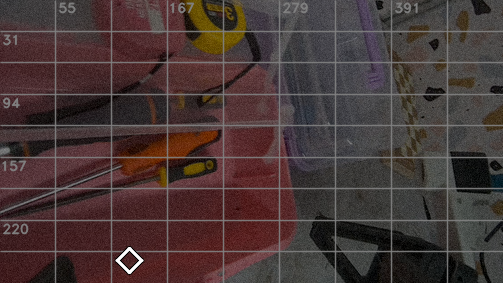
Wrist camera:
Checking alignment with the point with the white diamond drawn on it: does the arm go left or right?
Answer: Left
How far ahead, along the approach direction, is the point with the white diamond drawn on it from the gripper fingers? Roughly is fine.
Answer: Roughly 0.10 m
